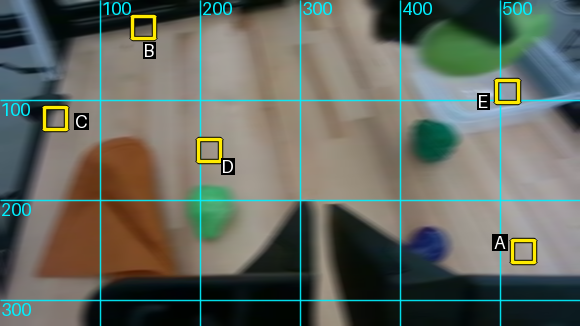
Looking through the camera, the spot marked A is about 318 mm away.
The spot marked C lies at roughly 443 mm from the camera.
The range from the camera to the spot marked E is 429 mm.
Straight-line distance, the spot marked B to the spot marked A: 673 mm.
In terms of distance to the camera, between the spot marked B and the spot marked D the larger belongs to the spot marked B.
